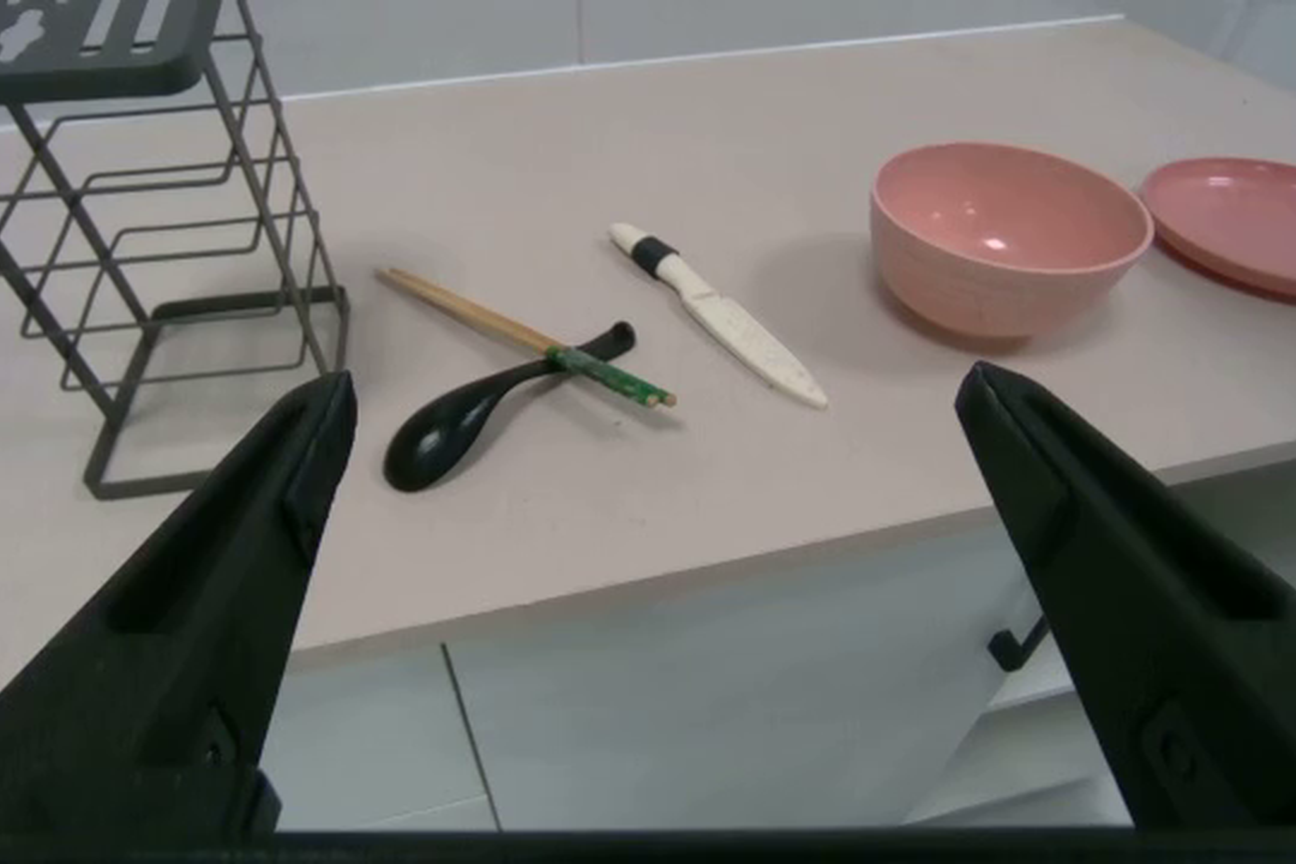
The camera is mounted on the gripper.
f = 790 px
Compared with the white knife @ (718, 313), does the handle @ (1011, 649) have more room between it and the photo's top edge?

Yes.

After swapping the positions of the white knife @ (718, 313) and the handle @ (1011, 649) in an editor, which side of the white knife @ (718, 313) is the handle @ (1011, 649) on, left or right?

Left.

If the robot exchanged the positions of the handle @ (1011, 649) and the white knife @ (718, 313), would the handle @ (1011, 649) appear on the left or right of the white knife @ (718, 313)?

Left.

Pulling the pink plate @ (1268, 219) toward the side edge of the photo it's farthest from: left or right?

Left.

